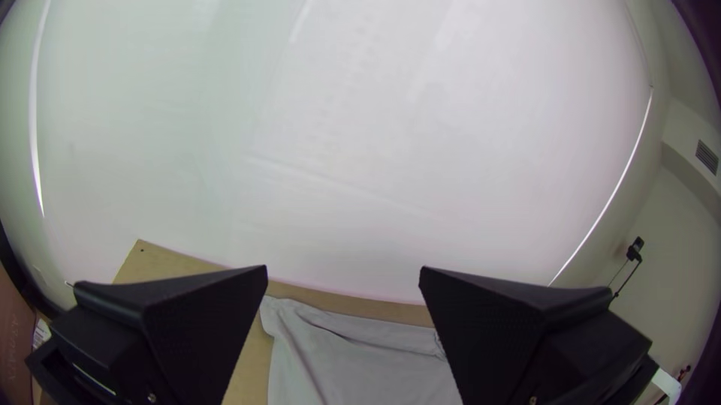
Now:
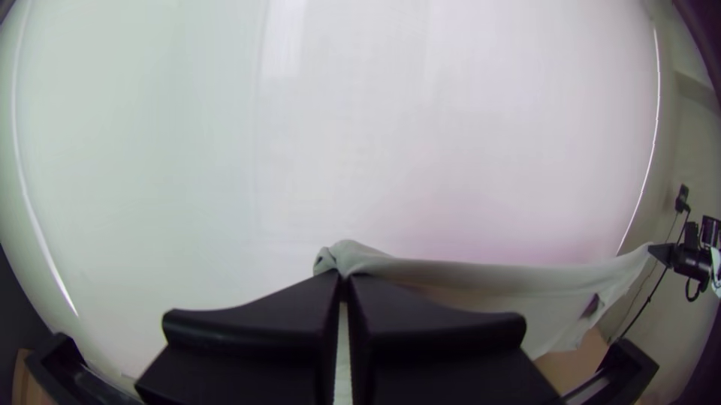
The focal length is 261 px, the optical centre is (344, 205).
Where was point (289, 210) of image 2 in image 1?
[297, 108]
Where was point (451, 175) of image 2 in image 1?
[430, 121]
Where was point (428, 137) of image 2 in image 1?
[420, 86]
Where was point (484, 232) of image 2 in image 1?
[445, 181]
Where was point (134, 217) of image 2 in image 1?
[149, 87]
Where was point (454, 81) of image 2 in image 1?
[451, 53]
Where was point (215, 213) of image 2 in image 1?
[232, 95]
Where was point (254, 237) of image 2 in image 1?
[258, 125]
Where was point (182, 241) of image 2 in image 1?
[188, 117]
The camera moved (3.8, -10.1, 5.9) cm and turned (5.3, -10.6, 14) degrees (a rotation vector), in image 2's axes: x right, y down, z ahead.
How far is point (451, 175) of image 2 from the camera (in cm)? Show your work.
In image 1: (430, 121)
Lens distortion: too large to triangulate
Depth ≈ 31.4 cm
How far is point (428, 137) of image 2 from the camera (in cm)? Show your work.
In image 1: (420, 86)
Lens distortion: too large to triangulate
Depth ≈ 28.8 cm
